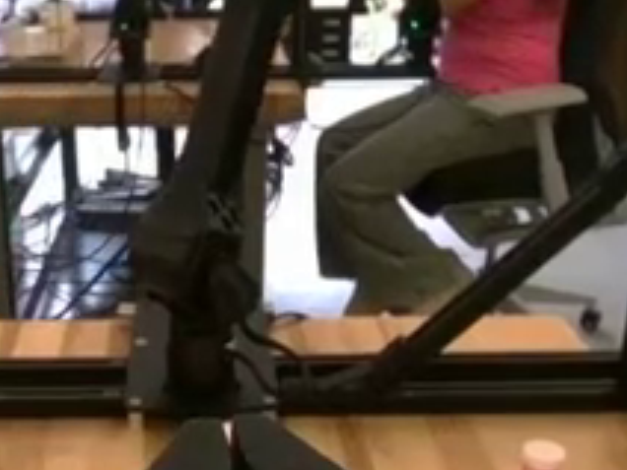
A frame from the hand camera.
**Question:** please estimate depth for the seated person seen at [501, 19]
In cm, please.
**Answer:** About 233.6 cm

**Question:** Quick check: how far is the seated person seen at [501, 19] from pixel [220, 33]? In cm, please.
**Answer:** About 168.8 cm

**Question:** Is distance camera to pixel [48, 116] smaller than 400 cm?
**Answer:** Yes

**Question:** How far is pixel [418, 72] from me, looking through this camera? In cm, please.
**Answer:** About 244.4 cm

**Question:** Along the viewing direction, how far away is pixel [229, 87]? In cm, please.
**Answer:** About 74.9 cm

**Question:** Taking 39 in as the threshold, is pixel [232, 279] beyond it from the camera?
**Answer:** No

